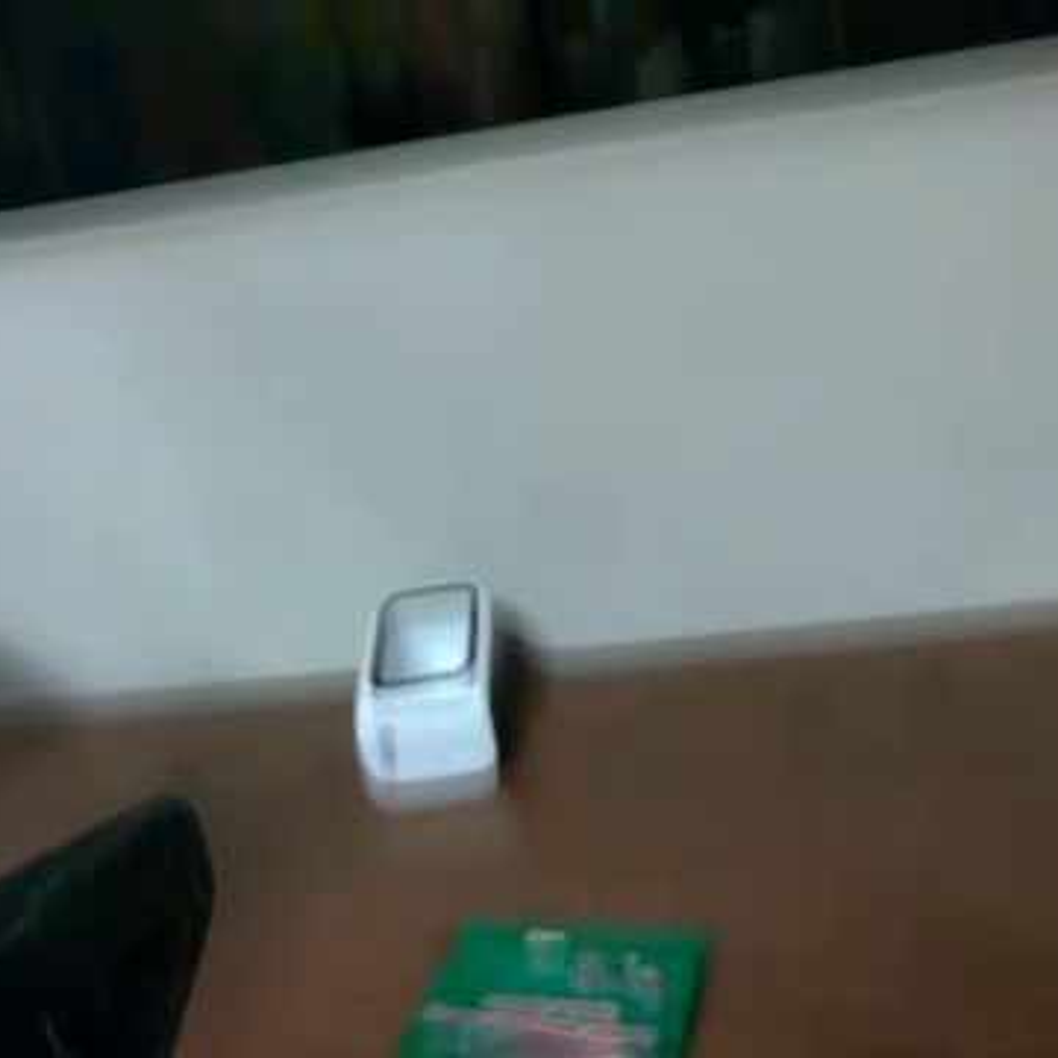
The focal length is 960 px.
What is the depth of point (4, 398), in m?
0.682
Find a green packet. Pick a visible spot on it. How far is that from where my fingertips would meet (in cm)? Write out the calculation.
Where the fingertips would meet: pixel (671, 874), depth ≈ 9.5 cm
Green packet: pixel (548, 988), depth ≈ 45.9 cm
Forward = object depth − fingertip depth = 45.9 − 9.5 = 36.4 cm
Right of the fingertips ≈ -6.0 cm
Down from the fingertips ≈ 19.0 cm
Straight-line distance = √(forward² + right² + down²) = √(36.4² + (-6.0)² + 19.0²) = 41.5 cm
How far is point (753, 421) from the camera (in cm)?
65.9
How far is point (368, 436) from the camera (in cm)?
68.0
